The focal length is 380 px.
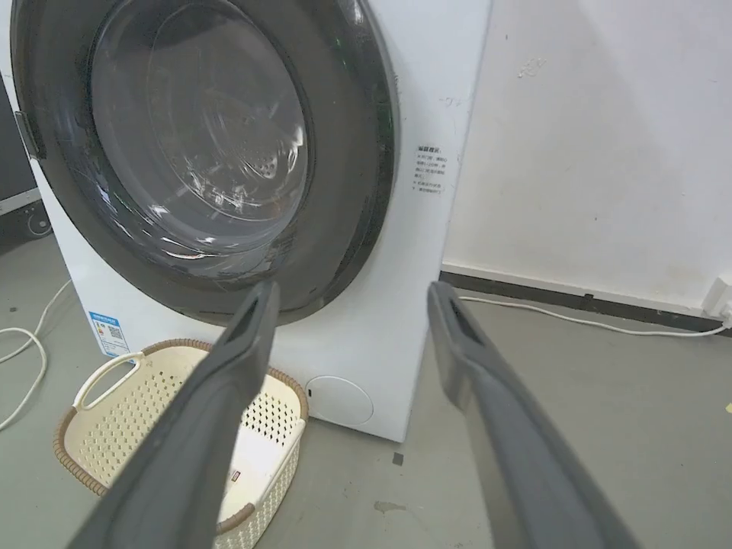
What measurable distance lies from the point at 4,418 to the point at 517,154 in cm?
114.8

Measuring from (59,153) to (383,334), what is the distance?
488mm

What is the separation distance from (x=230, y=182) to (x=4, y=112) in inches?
39.46

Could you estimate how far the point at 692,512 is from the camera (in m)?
0.575

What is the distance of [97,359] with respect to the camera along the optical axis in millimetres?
739

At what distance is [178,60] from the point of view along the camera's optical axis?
419 millimetres

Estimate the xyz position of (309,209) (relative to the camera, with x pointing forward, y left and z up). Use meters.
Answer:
(0.404, 0.061, 0.071)

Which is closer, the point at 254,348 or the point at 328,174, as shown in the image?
the point at 254,348

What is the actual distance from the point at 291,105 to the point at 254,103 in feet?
0.166

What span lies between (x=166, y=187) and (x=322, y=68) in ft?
1.032

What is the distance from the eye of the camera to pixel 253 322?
92mm

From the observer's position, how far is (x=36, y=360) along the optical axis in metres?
0.726

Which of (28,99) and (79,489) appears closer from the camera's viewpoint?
(28,99)

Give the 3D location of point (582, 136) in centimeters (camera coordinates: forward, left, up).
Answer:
(81.2, -46.1, 29.3)

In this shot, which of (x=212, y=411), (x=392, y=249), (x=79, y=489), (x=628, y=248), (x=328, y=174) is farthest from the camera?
(x=628, y=248)

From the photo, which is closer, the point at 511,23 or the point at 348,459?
the point at 348,459

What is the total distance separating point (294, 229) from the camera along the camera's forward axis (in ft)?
1.390

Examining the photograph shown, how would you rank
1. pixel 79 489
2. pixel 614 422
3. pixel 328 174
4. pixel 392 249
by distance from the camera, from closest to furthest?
1. pixel 328 174
2. pixel 392 249
3. pixel 79 489
4. pixel 614 422

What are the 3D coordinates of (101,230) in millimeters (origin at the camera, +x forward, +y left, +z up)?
(490, 367, 61)

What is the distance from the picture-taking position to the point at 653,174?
0.814 m

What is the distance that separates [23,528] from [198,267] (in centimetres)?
44.5

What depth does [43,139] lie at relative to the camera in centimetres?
44.1

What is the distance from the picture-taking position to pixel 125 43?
415 millimetres
